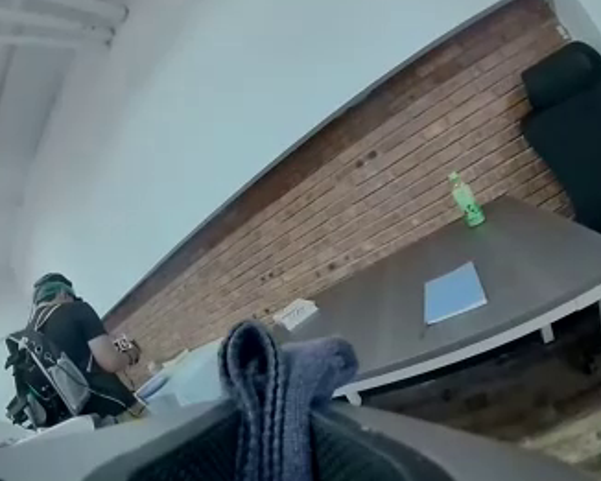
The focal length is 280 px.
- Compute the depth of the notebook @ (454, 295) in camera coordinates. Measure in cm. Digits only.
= 63.0
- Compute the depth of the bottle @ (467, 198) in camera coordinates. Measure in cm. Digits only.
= 94.1
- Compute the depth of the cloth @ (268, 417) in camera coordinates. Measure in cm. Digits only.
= 8.4
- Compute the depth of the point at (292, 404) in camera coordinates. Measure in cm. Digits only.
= 8.9
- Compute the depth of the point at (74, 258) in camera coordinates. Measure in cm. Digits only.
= 181.9
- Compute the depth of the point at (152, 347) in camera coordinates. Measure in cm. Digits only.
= 197.1
